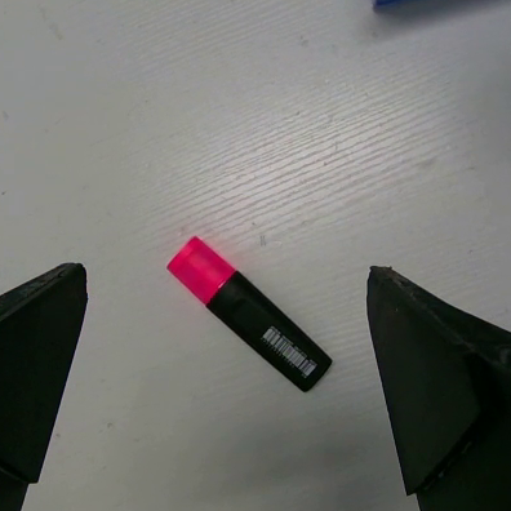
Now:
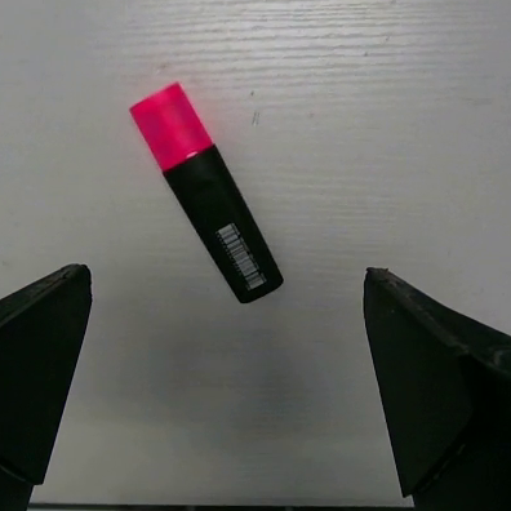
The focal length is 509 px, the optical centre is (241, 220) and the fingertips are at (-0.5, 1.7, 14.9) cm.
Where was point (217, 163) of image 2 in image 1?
[244, 283]
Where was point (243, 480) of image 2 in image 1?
out of view
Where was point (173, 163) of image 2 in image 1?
[210, 295]
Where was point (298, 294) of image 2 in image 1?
[352, 369]
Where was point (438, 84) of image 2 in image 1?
[388, 163]
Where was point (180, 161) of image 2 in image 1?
[215, 293]
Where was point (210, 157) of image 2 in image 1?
[237, 281]
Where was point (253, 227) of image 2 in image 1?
[291, 324]
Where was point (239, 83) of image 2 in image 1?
[240, 220]
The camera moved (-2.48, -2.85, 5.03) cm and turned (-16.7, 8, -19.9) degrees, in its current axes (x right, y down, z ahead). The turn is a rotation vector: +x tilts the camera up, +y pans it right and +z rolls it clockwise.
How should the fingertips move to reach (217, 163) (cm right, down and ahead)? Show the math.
Match in image 1: (244, 283)
Lens distortion: small
Without the rotation = (244, 283) rotated by (16.7, -8, 19.9) degrees = (177, 121)
Parallax in y = 121 - 163 = -42 px
Pixels from centre = 121 - 220 = -99 px
Depth = (focal length * move down - pixels from centre * move ahead) / parallax = (509 * (-2.85) - (-99) * 5.03) / (-42) = (-1450.65 - (-497.97)) / (-42) = -952.68 / (-42) = 22.7 cm
Right of the camera = (x - centre x) * depth / focal length = (217 - 241) * 22.7 / 509 = -1.1 cm
Down from the camera = (y - centre y) * depth / focal length = (163 - 220) * 22.7 / 509 = -2.5 cm
Offset = (right, down, depth) - fingertips = (-1.1, -2.5, 22.7) - (-0.5, 1.7, 14.9) = (-0.6, -4.2, 7.8) cm
Is that point where the fingertips would close? no
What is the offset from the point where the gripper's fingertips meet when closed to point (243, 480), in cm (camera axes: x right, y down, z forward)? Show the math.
Match in image 1: out of view, so can't triangulate
Depth: about 26.5 cm
Right of the camera: about 0.1 cm
Down from the camera: about 13.7 cm
Offset = (right, down, depth) - fingertips = (0.1, 13.7, 26.5) - (-0.5, 1.7, 14.9) = (0.6, 12.0, 11.6) cm
Is that point where the fingertips would close? no
